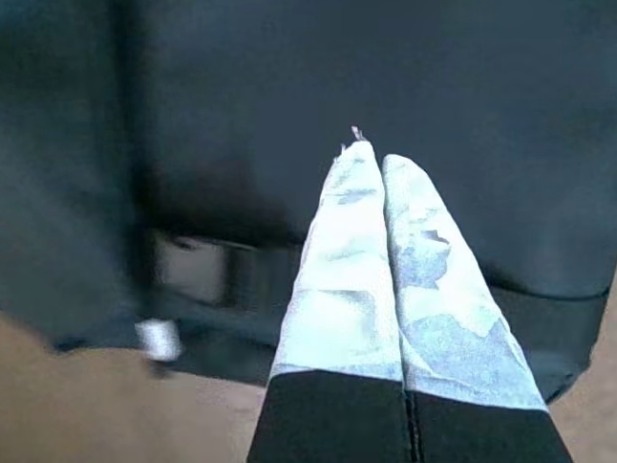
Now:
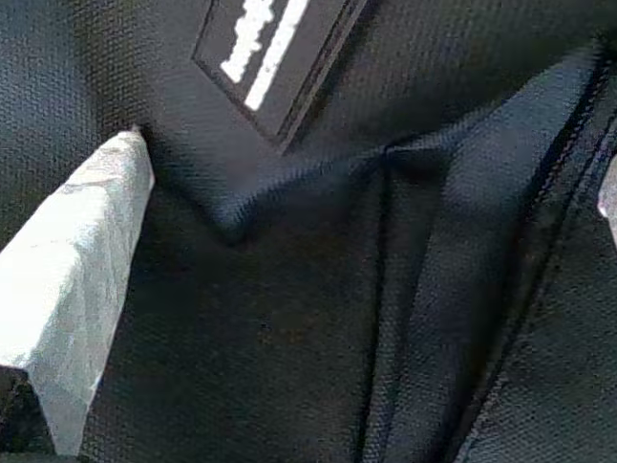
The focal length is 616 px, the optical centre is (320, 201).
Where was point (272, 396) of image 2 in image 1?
[56, 96]
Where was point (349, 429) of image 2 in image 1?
[91, 100]
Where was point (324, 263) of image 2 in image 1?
[61, 31]
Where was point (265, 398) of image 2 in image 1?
[53, 98]
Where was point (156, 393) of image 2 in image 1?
[4, 107]
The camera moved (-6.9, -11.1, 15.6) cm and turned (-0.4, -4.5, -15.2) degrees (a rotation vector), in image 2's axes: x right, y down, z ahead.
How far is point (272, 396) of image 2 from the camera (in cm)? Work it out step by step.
Same point in image 1: (56, 96)
Lens distortion: small
Corrected for the turn = (56, 96) rotated by (0.4, 4.5, 15.2) degrees = (146, 37)
Parallax in y = 37 - 396 = -359 px
Pixels from centre = 37 - 201 = -164 px
Depth = (focal length * move down - pixels from centre * move ahead) / parallax = (616 * (-11.1) - (-164) * 15.6) / (-359) = (-6837.6 - (-2558.4)) / (-359) = -4279.2 / (-359) = 11.9 cm
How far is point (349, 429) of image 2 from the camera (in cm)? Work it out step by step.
Same point in image 1: (91, 100)
Lens distortion: small
Corrected for the turn = (91, 100) rotated by (0.4, 4.5, 15.2) degrees = (178, 49)
Parallax in y = 49 - 429 = -380 px
Pixels from centre = 49 - 201 = -152 px
Depth = (focal length * move down - pixels from centre * move ahead) / parallax = (616 * (-11.1) - (-152) * 15.6) / (-380) = (-6837.6 - (-2371.2)) / (-380) = -4466.4 / (-380) = 11.8 cm
